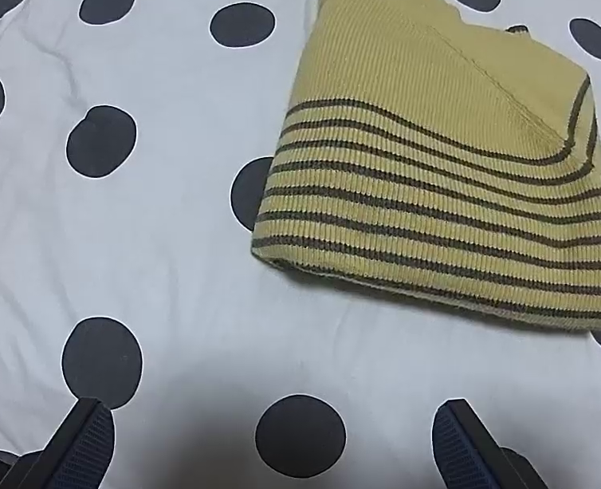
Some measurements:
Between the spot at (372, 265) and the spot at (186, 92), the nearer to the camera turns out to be the spot at (372, 265).
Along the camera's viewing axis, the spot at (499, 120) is 33.5 centimetres out.
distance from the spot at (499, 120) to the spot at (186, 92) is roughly 24.9 centimetres
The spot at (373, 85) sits 32.8 centimetres from the camera.
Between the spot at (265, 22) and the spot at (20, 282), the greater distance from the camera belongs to the spot at (265, 22).
